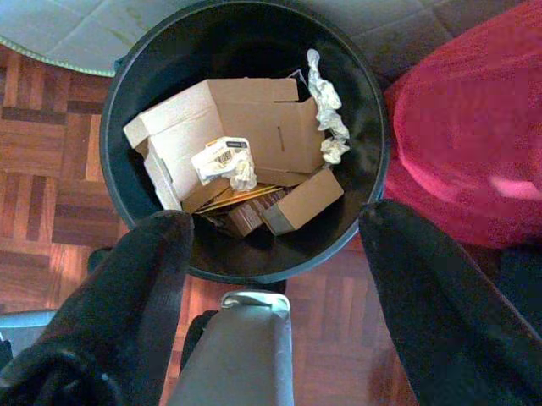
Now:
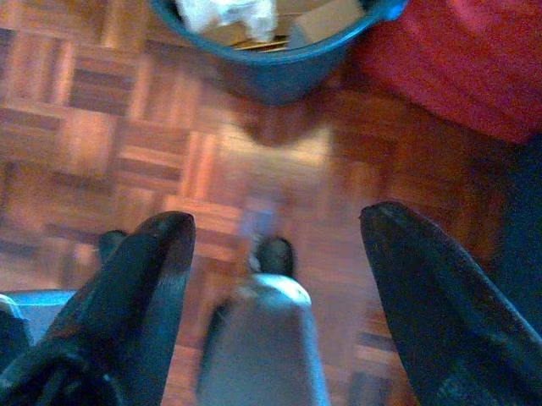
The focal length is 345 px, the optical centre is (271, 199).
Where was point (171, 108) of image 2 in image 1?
hidden
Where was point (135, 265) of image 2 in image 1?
on the gripper
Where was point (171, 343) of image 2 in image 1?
on the gripper
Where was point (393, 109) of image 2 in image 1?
hidden
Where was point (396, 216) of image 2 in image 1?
on the gripper
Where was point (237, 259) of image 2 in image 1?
hidden
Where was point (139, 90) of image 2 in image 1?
hidden
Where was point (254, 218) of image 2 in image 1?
hidden
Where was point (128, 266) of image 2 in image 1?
on the gripper
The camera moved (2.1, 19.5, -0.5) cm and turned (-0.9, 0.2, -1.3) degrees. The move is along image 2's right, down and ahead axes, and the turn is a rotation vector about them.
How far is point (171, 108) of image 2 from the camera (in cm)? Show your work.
In image 1: hidden, so can't triangulate
Depth by eye ≈ 63.8 cm
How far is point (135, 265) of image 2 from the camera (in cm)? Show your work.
In image 1: it moves with the camera, so can't triangulate
Depth by eye ≈ 6.7 cm
